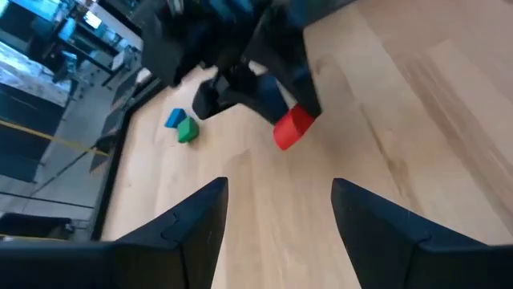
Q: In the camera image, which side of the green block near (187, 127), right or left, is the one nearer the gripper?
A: right
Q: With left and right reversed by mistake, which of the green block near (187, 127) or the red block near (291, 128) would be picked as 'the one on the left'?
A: the red block
